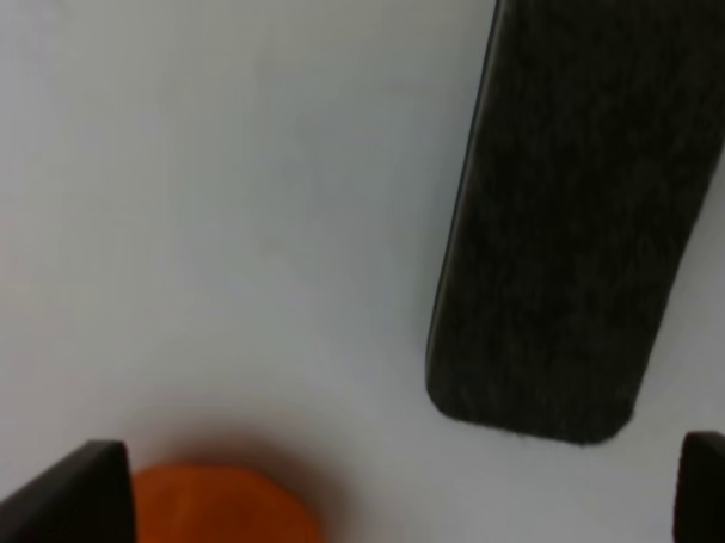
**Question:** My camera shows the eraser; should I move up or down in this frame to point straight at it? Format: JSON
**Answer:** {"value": "up"}

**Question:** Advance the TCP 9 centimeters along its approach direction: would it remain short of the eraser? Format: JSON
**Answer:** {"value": false}

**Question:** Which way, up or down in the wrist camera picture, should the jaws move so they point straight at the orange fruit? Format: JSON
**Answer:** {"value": "down"}

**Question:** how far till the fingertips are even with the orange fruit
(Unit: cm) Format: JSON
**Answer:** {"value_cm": 4.5}

